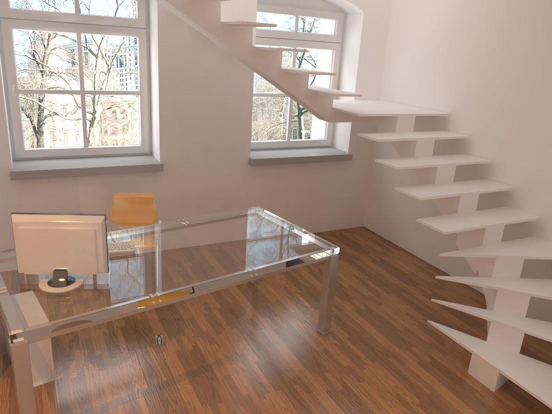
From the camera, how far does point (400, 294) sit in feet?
15.0

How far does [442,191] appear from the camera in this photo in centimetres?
400

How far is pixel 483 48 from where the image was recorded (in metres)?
4.42

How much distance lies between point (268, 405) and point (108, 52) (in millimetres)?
5002

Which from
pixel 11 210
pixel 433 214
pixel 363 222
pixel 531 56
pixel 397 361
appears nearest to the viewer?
pixel 397 361

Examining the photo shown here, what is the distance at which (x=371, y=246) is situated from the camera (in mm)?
5650

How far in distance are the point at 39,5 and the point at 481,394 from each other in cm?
610

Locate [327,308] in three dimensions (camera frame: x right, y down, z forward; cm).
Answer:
(41, 80, 376)

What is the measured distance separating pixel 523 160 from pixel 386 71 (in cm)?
207

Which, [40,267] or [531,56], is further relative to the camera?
[531,56]

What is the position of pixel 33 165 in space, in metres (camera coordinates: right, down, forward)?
(-2.22, -0.38, 4.36)

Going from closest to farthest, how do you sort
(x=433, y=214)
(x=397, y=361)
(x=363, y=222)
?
1. (x=397, y=361)
2. (x=433, y=214)
3. (x=363, y=222)

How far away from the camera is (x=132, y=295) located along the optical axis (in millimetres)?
2765

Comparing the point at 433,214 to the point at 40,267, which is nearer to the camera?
the point at 40,267

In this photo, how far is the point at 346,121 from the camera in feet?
15.9

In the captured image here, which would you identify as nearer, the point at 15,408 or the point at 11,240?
the point at 15,408

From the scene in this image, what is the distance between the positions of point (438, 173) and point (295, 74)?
1.57 m

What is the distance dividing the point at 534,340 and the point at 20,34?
6.31 meters

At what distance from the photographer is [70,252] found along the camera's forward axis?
280 cm

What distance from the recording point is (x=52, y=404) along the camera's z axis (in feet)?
9.63

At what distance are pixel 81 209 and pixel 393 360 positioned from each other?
313cm

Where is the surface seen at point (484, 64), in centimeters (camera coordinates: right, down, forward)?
(193, -132, 443)

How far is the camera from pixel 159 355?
3.46 meters
